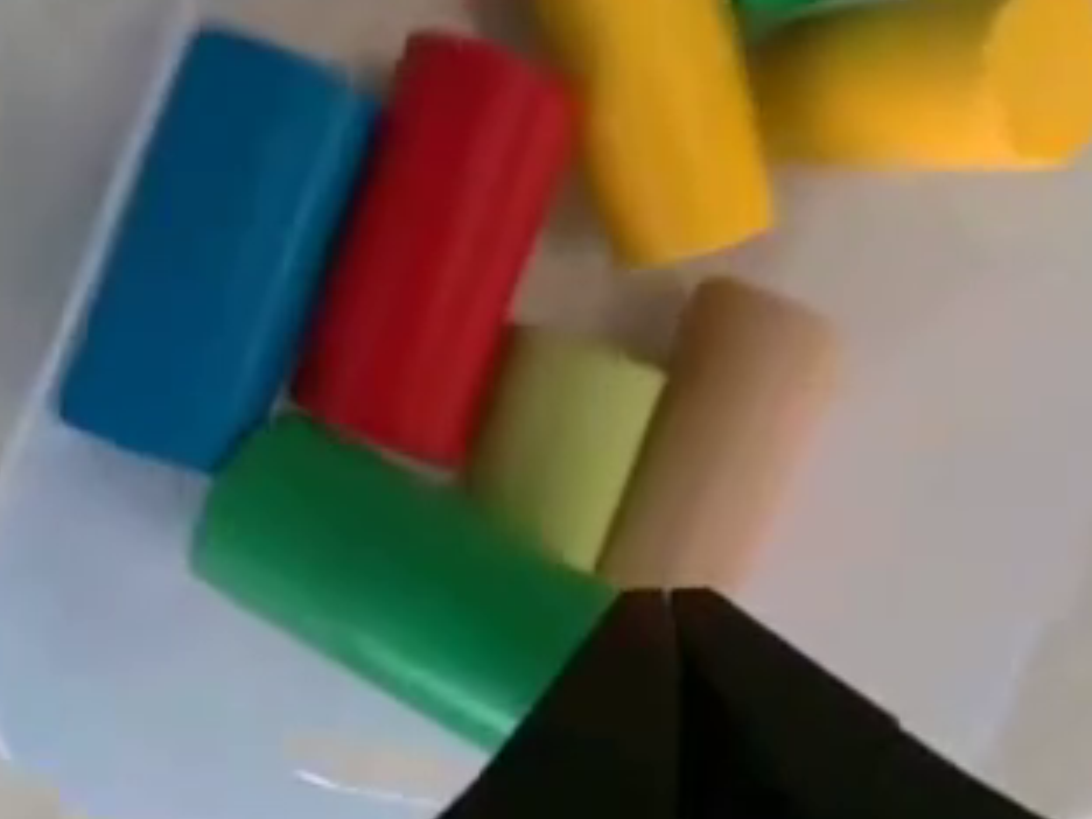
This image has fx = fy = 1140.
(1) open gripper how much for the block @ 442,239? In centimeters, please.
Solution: 2.7
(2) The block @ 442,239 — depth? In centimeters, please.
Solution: 16.9
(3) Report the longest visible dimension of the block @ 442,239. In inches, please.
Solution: 2.4
